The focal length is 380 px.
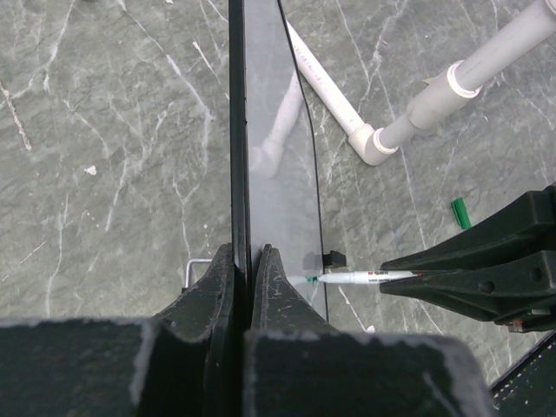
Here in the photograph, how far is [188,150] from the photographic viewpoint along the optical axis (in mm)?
431

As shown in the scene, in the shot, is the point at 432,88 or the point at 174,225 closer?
the point at 432,88

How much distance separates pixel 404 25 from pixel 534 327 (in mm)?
481

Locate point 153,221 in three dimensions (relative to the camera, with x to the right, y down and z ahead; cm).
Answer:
(-13.4, 1.4, 39.9)

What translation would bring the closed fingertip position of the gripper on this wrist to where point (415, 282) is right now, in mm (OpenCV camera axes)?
(106, 33, 114)

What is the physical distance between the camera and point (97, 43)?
1.447 feet

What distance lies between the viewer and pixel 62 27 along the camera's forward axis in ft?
1.429

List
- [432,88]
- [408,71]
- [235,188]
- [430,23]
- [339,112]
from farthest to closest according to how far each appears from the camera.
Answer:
[430,23] → [408,71] → [339,112] → [432,88] → [235,188]

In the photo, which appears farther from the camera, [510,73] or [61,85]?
[510,73]

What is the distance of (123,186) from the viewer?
40.2 centimetres

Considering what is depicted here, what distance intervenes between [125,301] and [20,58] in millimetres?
299

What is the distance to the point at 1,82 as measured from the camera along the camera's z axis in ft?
1.313

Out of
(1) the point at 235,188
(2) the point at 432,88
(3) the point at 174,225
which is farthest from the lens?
(3) the point at 174,225

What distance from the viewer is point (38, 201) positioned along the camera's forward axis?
1.235ft

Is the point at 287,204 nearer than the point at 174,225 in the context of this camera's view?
Yes

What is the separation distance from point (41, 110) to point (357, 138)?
1.188 feet

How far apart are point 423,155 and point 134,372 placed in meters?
0.527

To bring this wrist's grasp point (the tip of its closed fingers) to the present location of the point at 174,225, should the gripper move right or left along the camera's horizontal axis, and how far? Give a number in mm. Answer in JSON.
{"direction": "left", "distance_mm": 103}

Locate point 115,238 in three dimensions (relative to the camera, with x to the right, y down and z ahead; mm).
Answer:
(-170, 31, 385)

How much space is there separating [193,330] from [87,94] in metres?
0.433

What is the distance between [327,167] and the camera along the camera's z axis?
47.0cm

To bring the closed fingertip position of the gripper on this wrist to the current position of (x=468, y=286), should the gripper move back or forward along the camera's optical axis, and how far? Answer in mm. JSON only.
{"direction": "forward", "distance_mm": 86}

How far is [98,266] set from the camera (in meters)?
0.374

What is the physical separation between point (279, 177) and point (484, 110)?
499 millimetres

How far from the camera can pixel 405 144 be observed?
50.8cm

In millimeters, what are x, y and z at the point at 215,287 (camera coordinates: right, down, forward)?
(-16, 21, 98)

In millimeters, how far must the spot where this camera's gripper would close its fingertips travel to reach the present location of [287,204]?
63
